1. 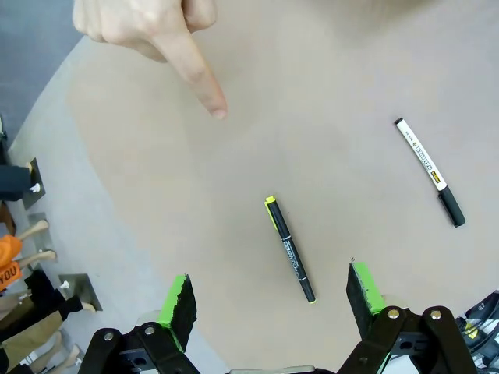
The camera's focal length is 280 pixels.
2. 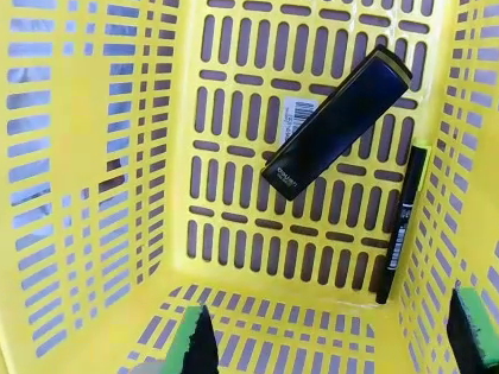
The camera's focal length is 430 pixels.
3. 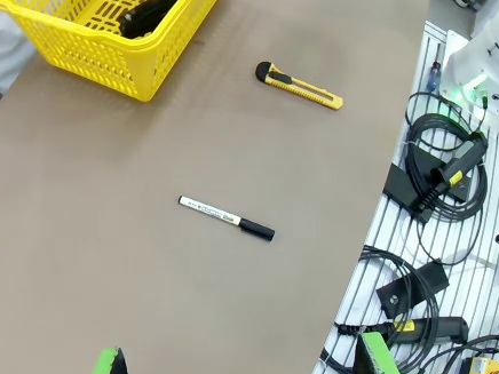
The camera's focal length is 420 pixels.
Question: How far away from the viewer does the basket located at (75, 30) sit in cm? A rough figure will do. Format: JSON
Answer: {"result_cm": 41}

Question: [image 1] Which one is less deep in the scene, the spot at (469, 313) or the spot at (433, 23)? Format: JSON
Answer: {"result": "spot at (433, 23)"}

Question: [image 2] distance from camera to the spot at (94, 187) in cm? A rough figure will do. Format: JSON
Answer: {"result_cm": 25}

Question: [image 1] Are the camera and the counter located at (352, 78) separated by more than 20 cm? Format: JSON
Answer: {"result": true}

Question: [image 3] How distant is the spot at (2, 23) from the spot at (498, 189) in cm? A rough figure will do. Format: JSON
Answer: {"result_cm": 107}

